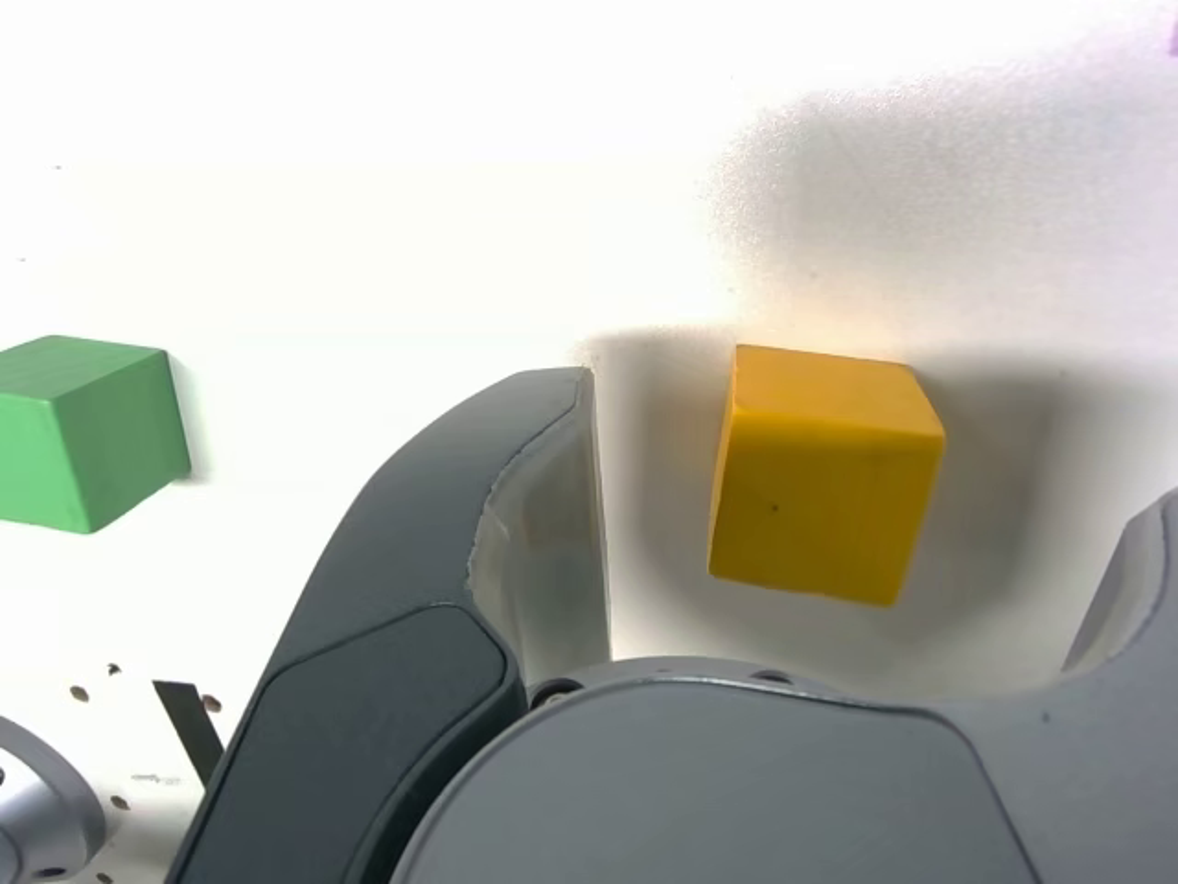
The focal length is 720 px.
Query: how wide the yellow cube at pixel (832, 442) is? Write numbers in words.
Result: forty-one millimetres
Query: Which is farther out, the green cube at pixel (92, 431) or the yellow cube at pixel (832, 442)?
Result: the green cube
